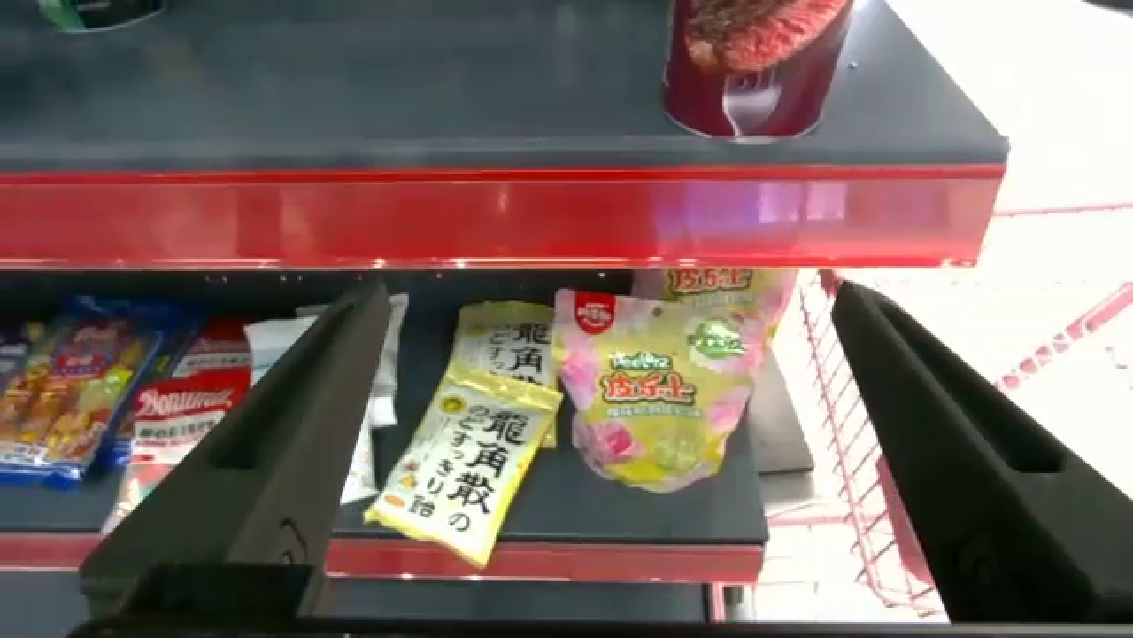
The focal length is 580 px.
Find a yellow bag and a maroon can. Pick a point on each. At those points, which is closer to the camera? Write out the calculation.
Yellow bag: at (478, 451), depth: about 58.3 cm
Maroon can: at (753, 64), depth: about 20.5 cm
Compare the depths: 20.5 < 58.3
Closer: maroon can
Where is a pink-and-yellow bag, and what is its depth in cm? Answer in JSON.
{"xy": [664, 383], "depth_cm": 49.4}
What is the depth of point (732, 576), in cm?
54.6
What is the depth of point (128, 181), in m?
0.241
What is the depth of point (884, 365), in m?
0.105
